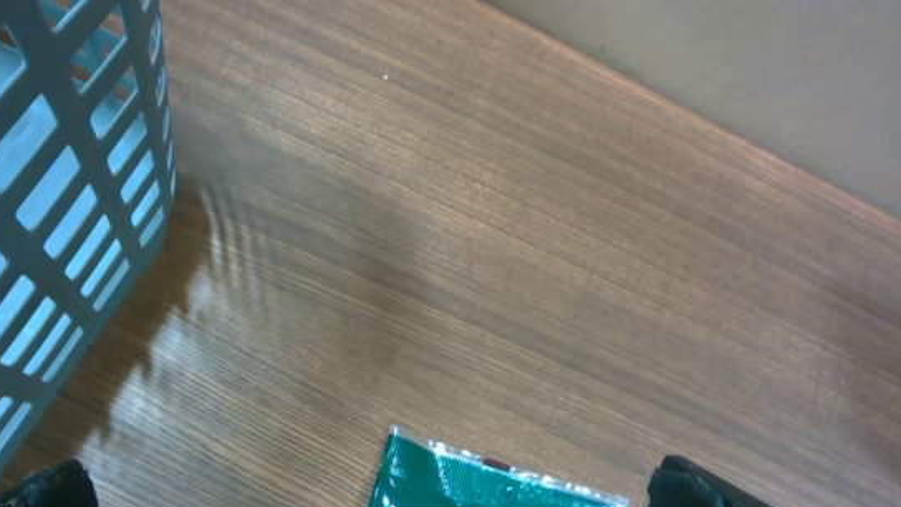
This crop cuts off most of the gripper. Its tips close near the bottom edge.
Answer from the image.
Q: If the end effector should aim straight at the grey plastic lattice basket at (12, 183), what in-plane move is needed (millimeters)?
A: left by 98 mm; up by 37 mm
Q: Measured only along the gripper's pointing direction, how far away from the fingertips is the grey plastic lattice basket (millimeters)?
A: 72 mm
